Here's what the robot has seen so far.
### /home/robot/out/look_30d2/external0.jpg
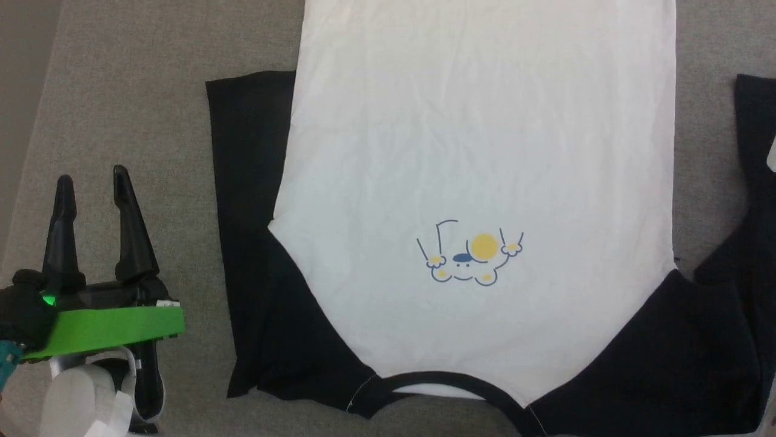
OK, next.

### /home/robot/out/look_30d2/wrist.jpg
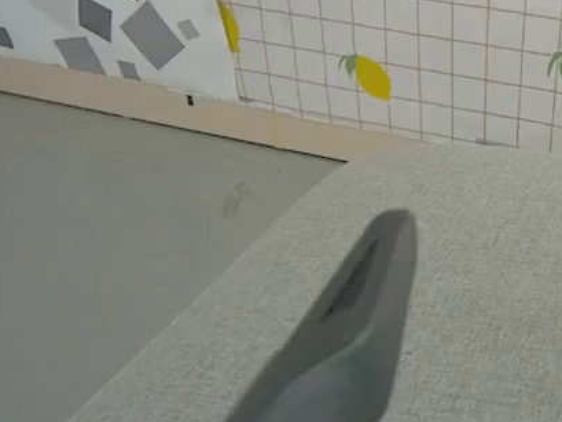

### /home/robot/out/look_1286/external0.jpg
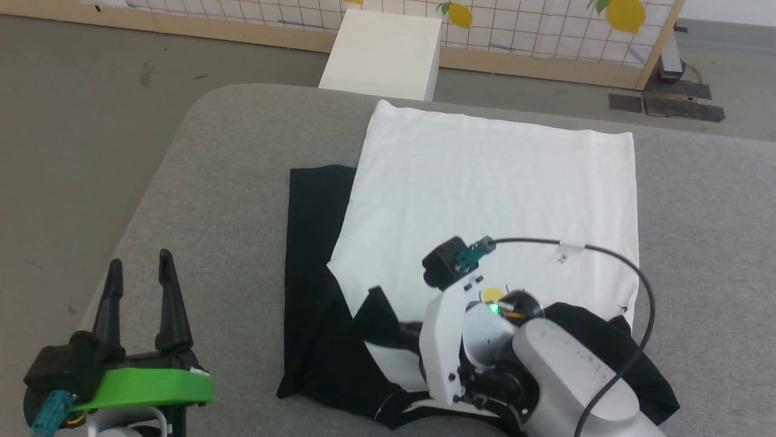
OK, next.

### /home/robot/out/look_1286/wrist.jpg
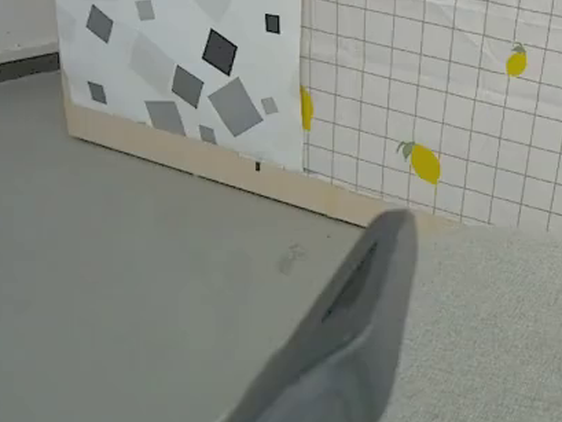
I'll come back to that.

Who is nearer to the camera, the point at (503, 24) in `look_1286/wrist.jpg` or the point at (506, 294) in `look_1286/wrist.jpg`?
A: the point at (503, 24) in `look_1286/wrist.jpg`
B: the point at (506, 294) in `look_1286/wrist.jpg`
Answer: B
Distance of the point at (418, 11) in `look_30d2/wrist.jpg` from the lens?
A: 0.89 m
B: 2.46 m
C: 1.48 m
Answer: A
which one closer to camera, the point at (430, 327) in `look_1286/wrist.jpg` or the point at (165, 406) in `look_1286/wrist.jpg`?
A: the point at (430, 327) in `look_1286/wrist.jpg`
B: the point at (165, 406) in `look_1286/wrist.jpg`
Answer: A
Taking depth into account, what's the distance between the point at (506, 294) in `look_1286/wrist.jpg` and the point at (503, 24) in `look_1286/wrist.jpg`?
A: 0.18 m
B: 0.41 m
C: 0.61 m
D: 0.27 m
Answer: C
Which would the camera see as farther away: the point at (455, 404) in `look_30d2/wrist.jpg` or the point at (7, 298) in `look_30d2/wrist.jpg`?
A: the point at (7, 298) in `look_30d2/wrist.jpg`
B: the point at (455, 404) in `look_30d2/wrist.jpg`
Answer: A
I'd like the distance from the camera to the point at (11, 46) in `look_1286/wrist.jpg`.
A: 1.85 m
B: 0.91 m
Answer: A
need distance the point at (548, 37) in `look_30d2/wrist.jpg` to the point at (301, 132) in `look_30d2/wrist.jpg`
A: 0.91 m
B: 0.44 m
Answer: B
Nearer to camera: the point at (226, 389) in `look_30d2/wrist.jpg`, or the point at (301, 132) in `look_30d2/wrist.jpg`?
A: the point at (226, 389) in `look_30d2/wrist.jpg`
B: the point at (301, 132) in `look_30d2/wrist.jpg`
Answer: A
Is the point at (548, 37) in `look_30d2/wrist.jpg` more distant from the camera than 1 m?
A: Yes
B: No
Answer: B
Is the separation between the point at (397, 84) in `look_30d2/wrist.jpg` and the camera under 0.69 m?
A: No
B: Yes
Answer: A
